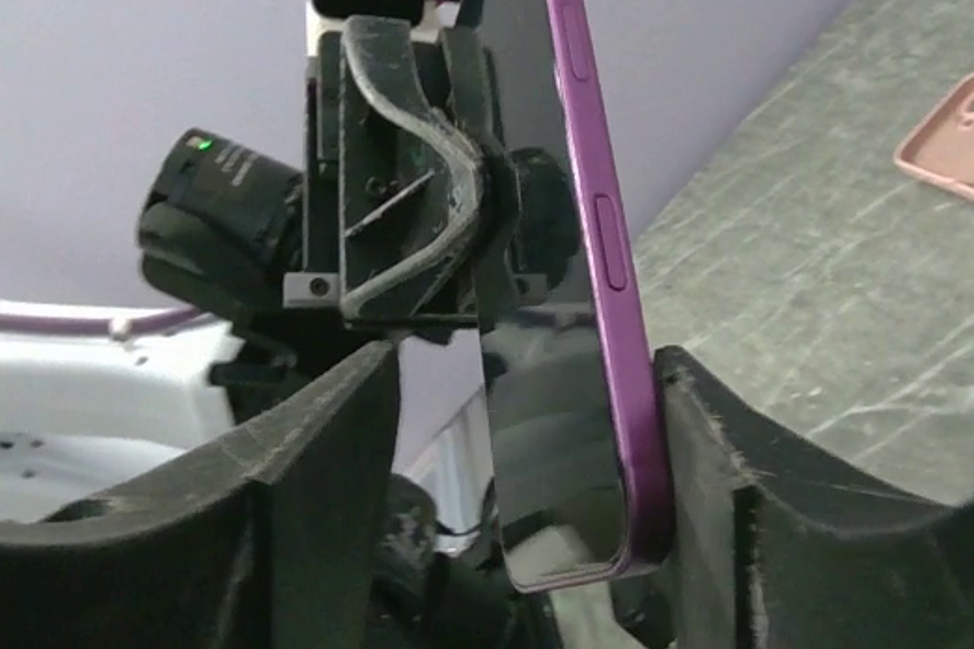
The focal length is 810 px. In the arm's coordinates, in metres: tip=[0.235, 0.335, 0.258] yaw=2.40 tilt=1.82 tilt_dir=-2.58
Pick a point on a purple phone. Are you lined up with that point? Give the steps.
Purple phone: at (584, 504)
Where the gripper would land if lowered straight down: (543, 373)
Gap right in the image ~ -0.001 m
Gap up in the image ~ -0.024 m
Image right, in the arm's axes = (cos(yaw), sin(yaw)) = (cos(2.40), sin(2.40)) = (-0.737, 0.675)
Image up, in the arm's axes = (-sin(yaw), cos(yaw)) = (-0.675, -0.737)
Move = gap right * image right + gap up * image up = -0.001 * (-0.737, 0.675) + (-0.024) * (-0.675, -0.737) = (0.017, 0.017) m
New position = tip + move = (0.235, 0.335) + (0.017, 0.017) = (0.252, 0.352) m
Distance to move = sqrt(0.017**2 + 0.017**2) = 0.024 m
Lined up (within 0.02 m)? 0.024 >= 0.02, so no
